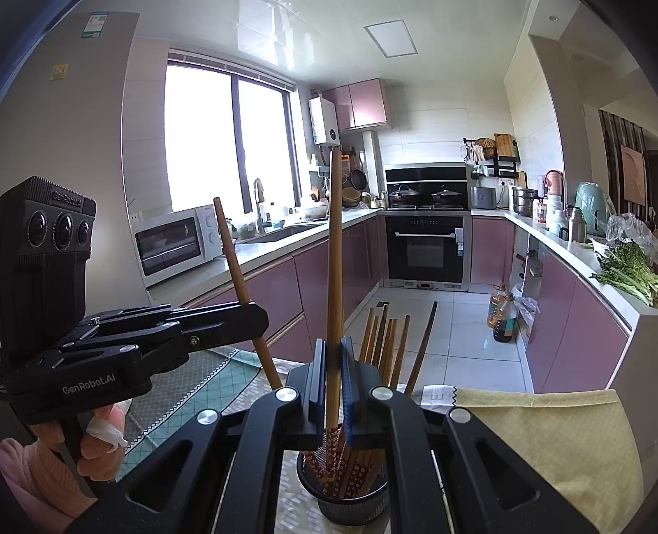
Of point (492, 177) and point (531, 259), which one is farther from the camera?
point (492, 177)
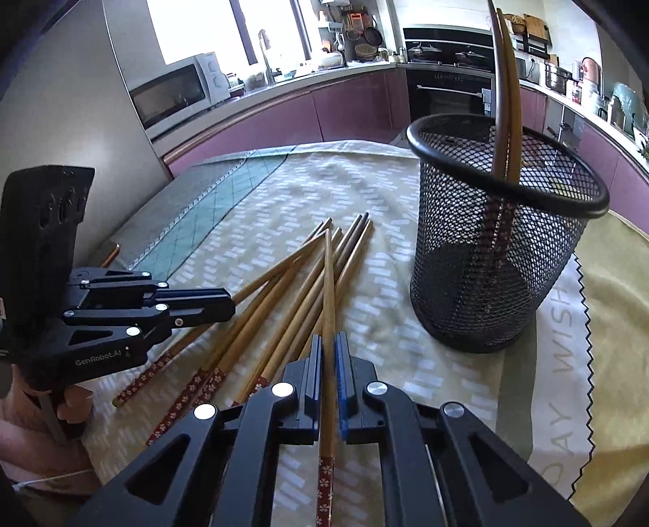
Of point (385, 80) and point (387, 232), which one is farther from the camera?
point (385, 80)
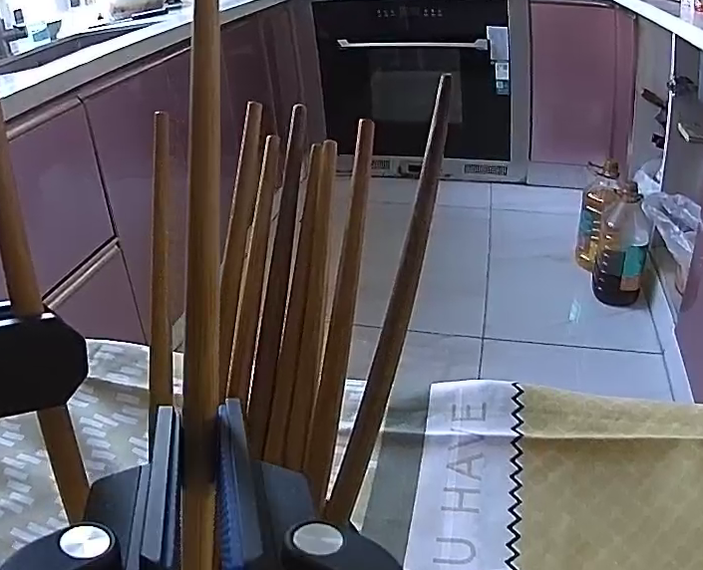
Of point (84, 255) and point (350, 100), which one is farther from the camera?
point (350, 100)
